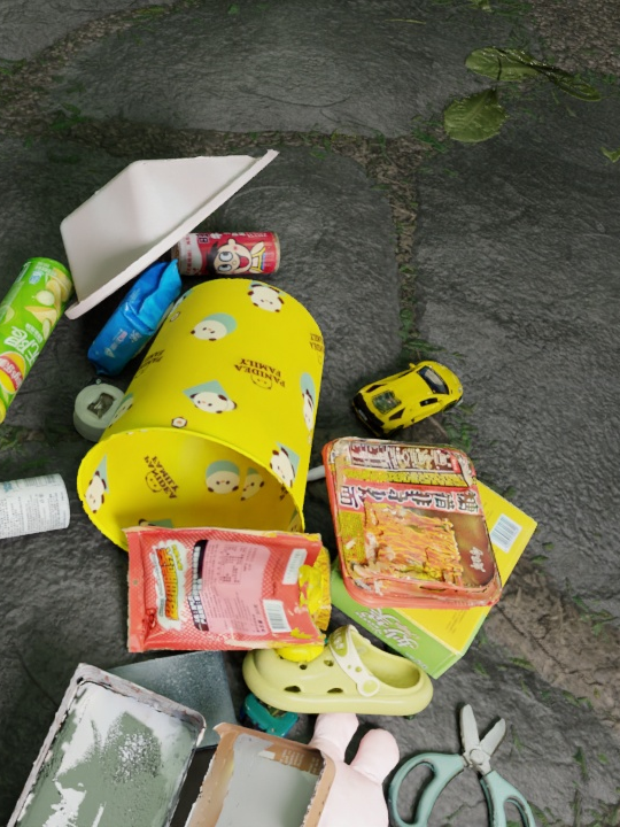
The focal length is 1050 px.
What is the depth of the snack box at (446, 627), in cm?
113.0
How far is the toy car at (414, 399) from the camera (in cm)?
128.2
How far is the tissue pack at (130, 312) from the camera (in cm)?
120.9
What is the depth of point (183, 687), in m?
1.01
